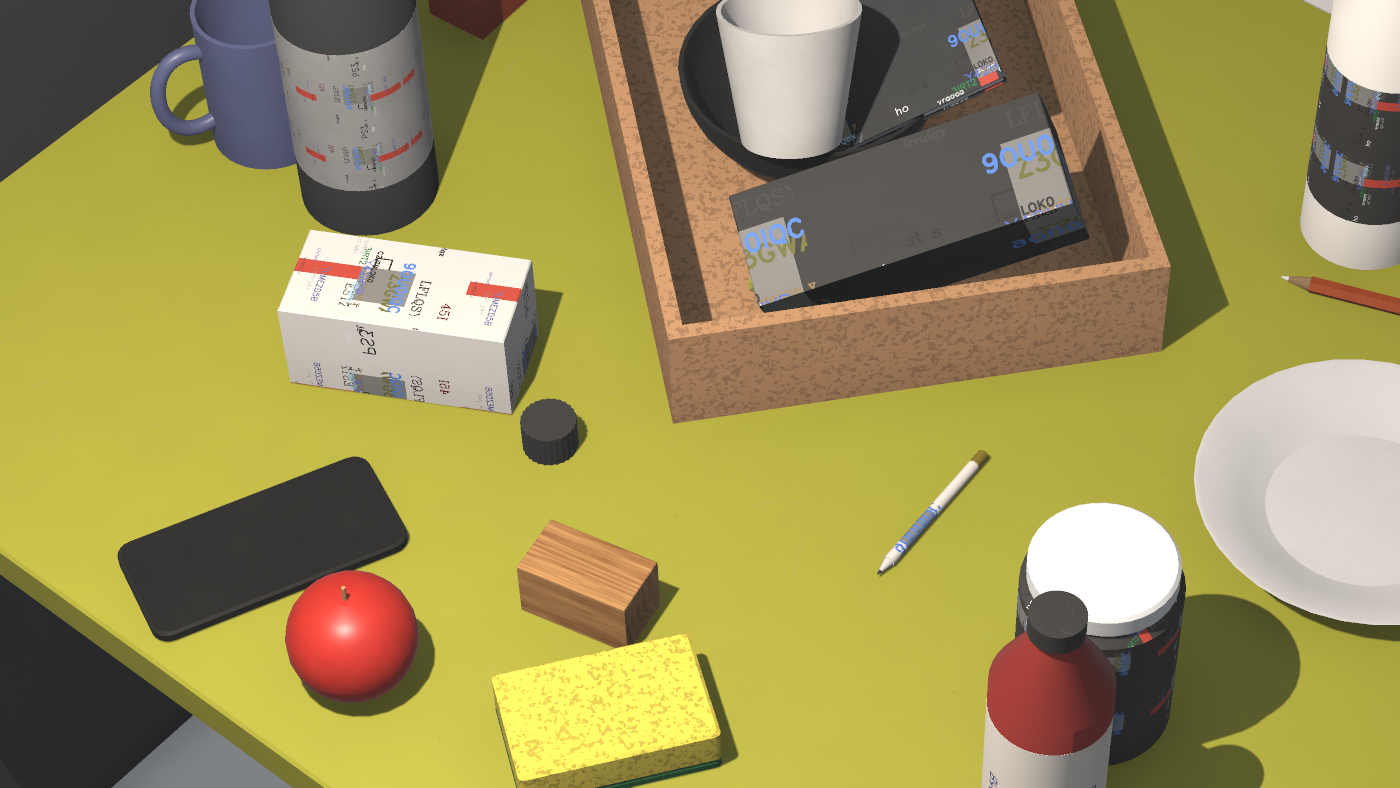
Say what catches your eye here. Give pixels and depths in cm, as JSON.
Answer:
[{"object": "box", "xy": [912, 211], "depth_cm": 195.4}, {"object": "cup", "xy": [789, 71], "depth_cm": 199.1}]

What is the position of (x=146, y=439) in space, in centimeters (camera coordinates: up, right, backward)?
(-2.7, -33.2, -199.2)

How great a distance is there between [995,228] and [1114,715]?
0.318 m

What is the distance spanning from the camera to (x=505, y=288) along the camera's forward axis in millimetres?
1974

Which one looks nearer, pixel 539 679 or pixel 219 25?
pixel 539 679

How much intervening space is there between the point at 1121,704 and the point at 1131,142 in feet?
1.618

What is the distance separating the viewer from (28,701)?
254.2cm

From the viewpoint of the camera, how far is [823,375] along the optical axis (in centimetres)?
197.8

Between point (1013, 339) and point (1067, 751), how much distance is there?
36.6 centimetres

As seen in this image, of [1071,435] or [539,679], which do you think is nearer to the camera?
[539,679]

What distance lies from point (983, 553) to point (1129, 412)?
0.140 m

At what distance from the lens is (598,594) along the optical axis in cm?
185.4

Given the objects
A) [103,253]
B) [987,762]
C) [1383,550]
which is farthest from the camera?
[103,253]

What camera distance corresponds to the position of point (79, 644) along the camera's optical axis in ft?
8.396

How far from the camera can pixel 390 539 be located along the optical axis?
6.316 ft

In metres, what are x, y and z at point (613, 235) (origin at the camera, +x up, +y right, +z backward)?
(0.100, -0.054, -2.092)

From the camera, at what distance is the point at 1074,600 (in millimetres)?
1657

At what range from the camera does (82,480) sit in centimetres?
197.2
